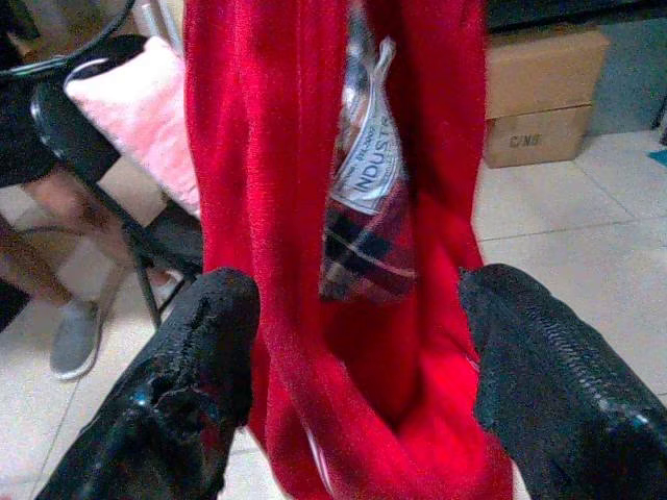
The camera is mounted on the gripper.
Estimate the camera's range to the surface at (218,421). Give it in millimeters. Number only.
68
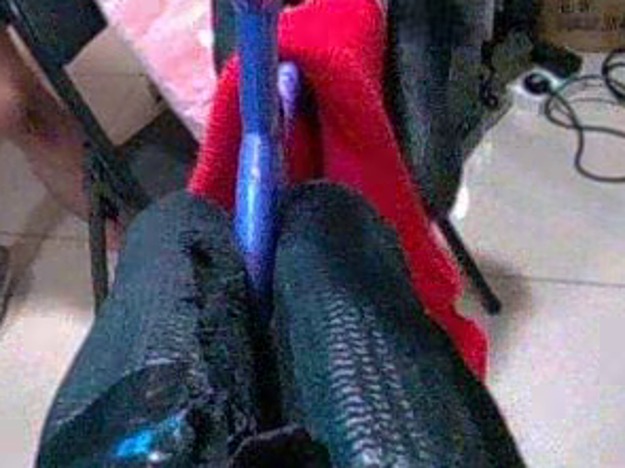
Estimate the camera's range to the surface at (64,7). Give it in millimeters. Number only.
836
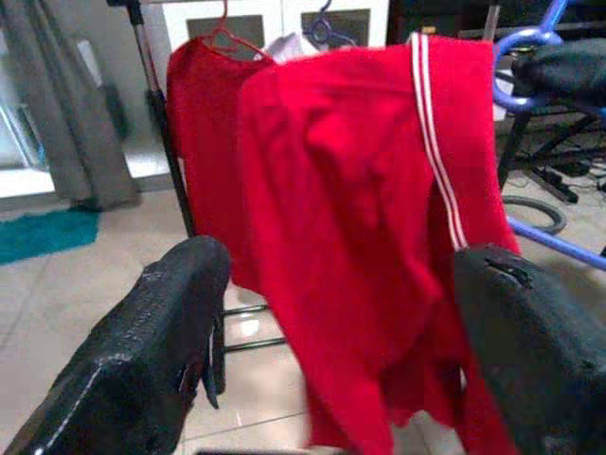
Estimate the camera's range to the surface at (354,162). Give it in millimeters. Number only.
274
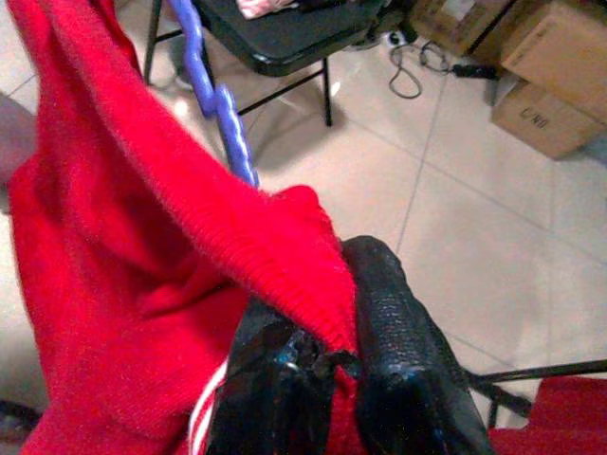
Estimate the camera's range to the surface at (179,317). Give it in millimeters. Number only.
98
